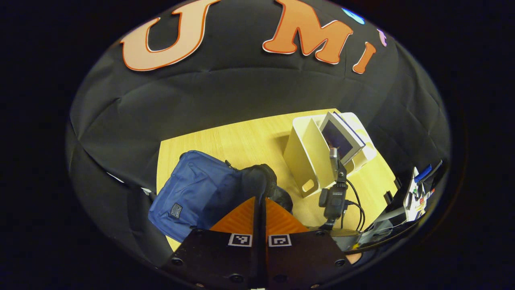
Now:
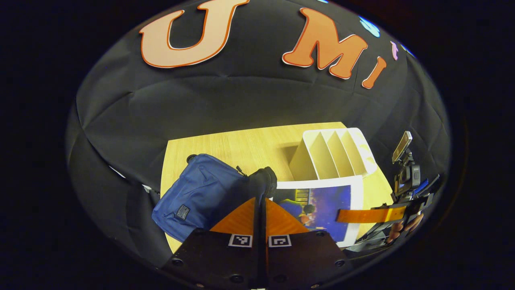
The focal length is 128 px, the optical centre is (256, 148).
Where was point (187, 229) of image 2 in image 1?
[182, 228]
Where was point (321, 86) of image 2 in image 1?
[309, 72]
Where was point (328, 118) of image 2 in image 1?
[321, 105]
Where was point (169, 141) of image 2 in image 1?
[161, 142]
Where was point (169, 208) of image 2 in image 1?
[163, 207]
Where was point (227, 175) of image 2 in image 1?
[217, 170]
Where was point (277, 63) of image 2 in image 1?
[258, 53]
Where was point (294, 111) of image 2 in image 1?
[284, 100]
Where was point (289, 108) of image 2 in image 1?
[279, 98]
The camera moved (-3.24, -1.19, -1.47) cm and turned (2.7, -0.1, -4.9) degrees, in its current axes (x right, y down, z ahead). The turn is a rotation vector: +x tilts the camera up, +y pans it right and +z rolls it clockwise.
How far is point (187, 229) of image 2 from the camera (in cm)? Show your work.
In image 1: (182, 228)
Lens distortion: too large to triangulate
Estimated depth: about 23.9 cm
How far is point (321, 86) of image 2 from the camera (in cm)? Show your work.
In image 1: (309, 72)
Lens distortion: too large to triangulate
Estimated depth: about 44.8 cm
